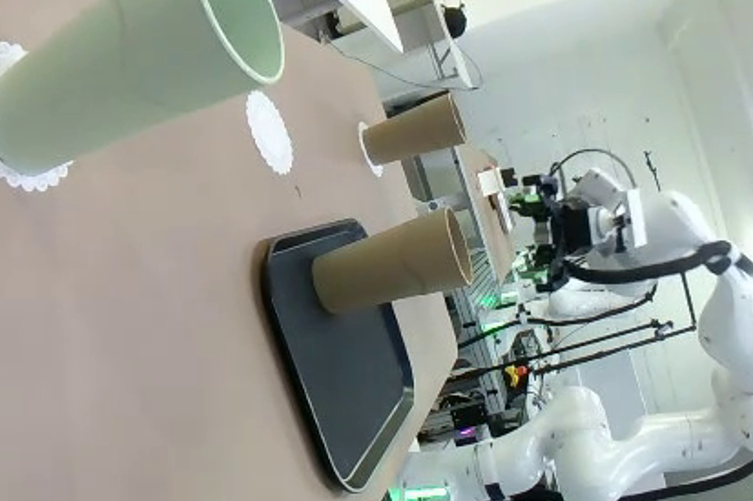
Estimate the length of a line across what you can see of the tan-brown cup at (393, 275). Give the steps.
Real span ≈ 6.9 cm
Endpoints: (379, 234), (401, 298)
Span in pixels = √((401 − 379)² + (298 − 234)²) = 68 px
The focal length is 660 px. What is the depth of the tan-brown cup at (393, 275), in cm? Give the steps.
Distance from the camera = focal length × real span / span in pixels = 660 × 6.9 / 68 = 67.0 cm
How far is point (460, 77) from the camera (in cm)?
459.5
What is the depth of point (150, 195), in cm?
45.3
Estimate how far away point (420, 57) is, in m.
4.438
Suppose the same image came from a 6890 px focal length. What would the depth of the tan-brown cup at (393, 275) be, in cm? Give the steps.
Distance from the camera = focal length × real span / span in pixels = 6890 × 6.9 / 68 = 699.1 cm
